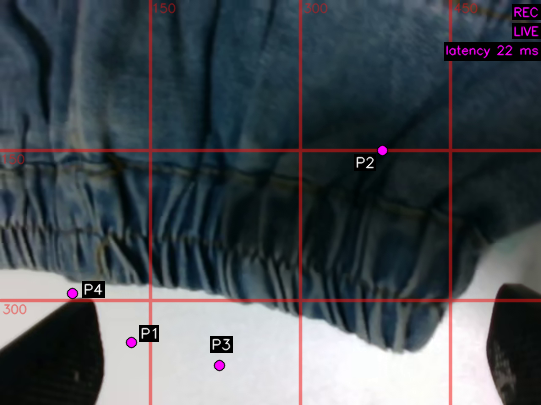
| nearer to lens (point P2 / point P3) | point P2 |
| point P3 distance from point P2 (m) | 0.100 |
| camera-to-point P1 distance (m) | 0.206 |
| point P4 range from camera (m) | 0.216 |
